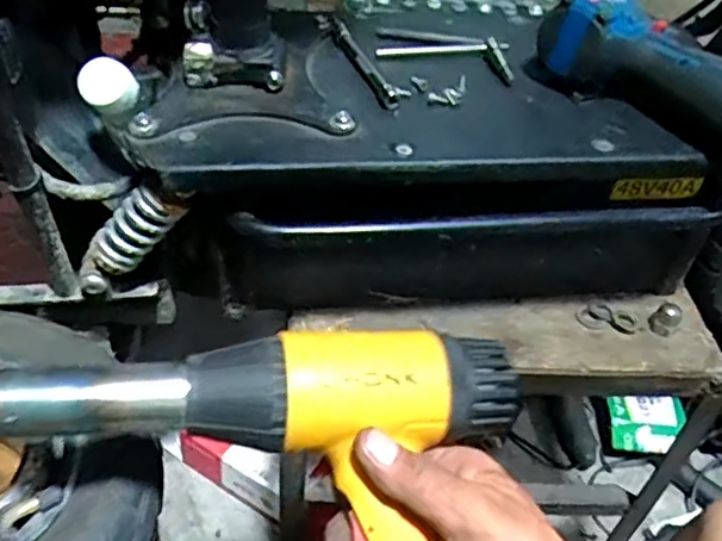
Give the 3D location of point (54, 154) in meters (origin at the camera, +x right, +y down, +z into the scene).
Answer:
(-0.206, -0.078, 0.462)

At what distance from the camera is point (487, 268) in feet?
1.749

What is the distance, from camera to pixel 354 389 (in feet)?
1.077

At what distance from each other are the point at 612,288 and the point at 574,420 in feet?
1.259

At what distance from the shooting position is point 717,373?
1.761 feet

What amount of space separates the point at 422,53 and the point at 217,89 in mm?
163

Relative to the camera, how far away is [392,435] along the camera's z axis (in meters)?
0.335

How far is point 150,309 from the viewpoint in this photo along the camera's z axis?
0.538m

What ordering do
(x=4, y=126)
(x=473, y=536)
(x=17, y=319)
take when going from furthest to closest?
(x=17, y=319) → (x=4, y=126) → (x=473, y=536)

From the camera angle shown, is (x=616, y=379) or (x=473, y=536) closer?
(x=473, y=536)

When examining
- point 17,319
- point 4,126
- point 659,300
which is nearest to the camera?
point 4,126

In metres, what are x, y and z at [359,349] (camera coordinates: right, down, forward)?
(-0.001, 0.040, 0.346)

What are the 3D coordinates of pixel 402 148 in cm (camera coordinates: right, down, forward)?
(2.7, -7.9, 44.5)

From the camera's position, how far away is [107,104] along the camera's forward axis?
17.34 inches

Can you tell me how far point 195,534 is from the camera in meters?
0.775

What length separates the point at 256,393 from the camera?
31.8 centimetres

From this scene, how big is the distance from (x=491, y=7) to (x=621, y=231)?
0.373 m

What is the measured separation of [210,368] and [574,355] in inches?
12.41

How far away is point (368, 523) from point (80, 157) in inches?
12.53

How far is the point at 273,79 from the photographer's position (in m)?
0.468

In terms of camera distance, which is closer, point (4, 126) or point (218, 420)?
point (218, 420)

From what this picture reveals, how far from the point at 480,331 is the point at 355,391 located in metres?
0.236

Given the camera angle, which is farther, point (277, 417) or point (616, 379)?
point (616, 379)
